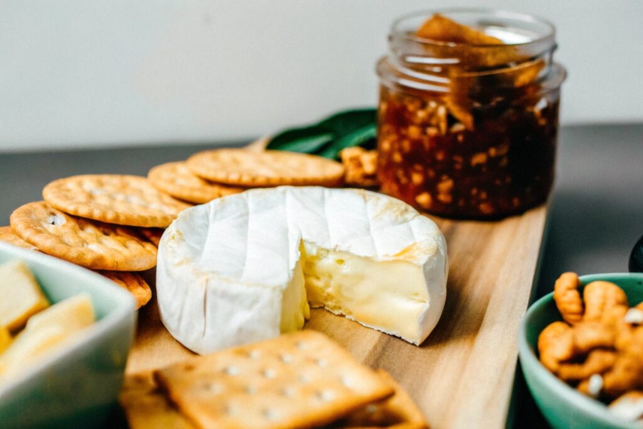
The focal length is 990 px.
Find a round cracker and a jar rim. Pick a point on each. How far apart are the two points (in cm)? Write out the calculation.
Round cracker: at (265, 168), depth ≈ 43.2 cm
Jar rim: at (474, 10), depth ≈ 43.8 cm
Difference in the image plane ≈ 11.6 cm
Depth difference = 43.8 − 43.2 = 0.6 cm
Distance = √(difference in the image plane² + depth difference²) = √(11.6² + 0.6²) = 11.6 cm
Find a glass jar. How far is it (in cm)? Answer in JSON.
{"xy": [470, 115], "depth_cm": 39.2}
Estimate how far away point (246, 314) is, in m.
0.325
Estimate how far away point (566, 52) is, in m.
0.517
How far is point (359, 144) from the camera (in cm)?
47.2
